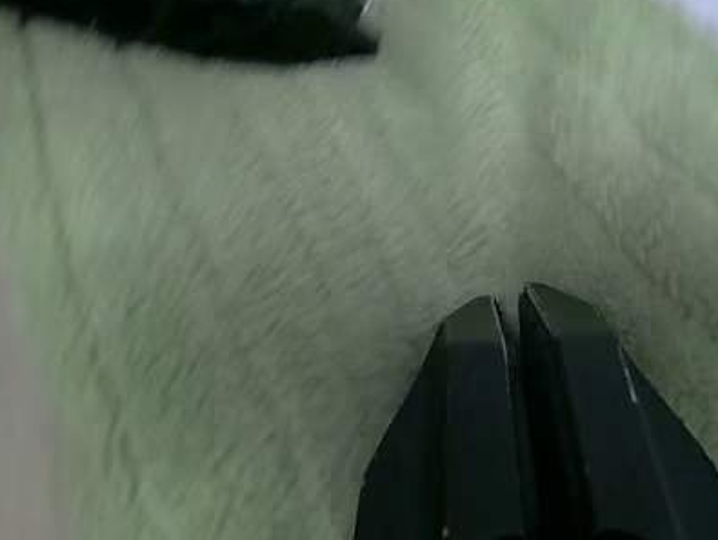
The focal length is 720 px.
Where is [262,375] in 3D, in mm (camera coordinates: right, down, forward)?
(-11, 13, 89)

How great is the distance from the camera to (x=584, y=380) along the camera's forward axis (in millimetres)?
67

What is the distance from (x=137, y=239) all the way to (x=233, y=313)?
1.8cm

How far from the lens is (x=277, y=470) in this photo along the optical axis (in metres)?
0.080

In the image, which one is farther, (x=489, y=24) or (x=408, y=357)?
(x=489, y=24)

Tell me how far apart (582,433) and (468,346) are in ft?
0.052

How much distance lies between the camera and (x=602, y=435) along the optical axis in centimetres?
6.2

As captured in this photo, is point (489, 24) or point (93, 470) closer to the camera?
point (93, 470)

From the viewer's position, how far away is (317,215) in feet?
0.350

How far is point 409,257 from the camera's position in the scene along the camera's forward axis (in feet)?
0.332

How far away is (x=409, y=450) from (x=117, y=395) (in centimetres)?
3.8

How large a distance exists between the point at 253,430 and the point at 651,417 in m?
0.044

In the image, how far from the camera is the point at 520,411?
73 millimetres

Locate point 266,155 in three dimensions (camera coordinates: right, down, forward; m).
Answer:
(-0.014, -0.018, 0.114)

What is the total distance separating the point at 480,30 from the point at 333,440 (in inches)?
3.11

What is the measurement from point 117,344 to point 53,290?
0.039 feet

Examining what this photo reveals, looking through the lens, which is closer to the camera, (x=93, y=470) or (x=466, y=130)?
(x=93, y=470)

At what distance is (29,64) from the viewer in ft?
0.394

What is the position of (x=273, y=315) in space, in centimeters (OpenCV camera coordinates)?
(-1.1, 0.6, 9.5)

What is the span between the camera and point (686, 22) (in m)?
0.110

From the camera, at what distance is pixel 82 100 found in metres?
0.116
